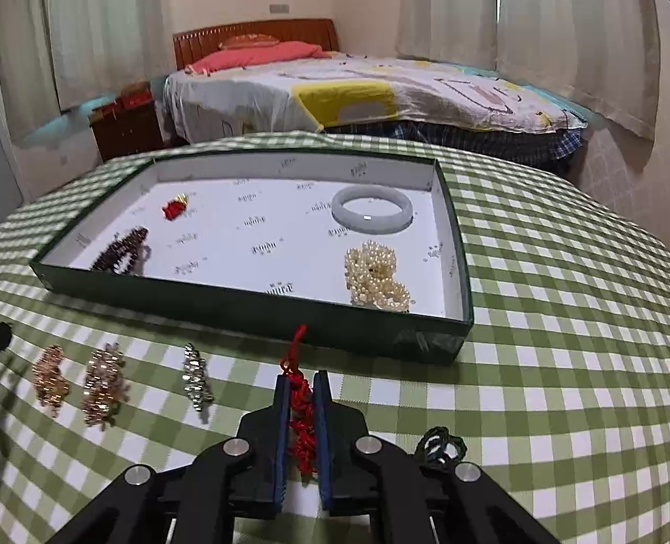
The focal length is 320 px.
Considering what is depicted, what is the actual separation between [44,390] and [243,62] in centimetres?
211.2

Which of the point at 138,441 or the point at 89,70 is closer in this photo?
the point at 138,441

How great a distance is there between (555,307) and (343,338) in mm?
160

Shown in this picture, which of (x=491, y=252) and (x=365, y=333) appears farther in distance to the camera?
(x=491, y=252)

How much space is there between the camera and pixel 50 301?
0.19 metres

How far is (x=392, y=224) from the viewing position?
246mm

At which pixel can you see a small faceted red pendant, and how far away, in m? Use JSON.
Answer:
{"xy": [175, 207], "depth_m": 0.278}

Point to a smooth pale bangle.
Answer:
[371, 208]

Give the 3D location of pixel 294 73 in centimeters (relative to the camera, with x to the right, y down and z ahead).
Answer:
(-8.9, -51.5, 70.7)

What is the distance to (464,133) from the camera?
727 mm

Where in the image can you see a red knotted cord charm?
(301, 418)

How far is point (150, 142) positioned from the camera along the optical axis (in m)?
1.77

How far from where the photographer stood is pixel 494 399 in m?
0.14

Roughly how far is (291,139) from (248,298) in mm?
392

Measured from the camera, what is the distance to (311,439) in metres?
0.11

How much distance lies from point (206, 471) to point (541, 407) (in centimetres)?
16.3

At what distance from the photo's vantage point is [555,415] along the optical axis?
0.422 ft

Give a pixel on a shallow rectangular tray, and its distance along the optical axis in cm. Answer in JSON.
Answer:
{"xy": [227, 309], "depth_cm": 15.9}

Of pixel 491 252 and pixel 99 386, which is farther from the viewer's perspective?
pixel 491 252

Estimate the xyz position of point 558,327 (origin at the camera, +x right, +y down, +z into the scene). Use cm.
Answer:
(15.3, 3.2, 17.6)

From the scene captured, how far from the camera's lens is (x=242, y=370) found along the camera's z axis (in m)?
0.15
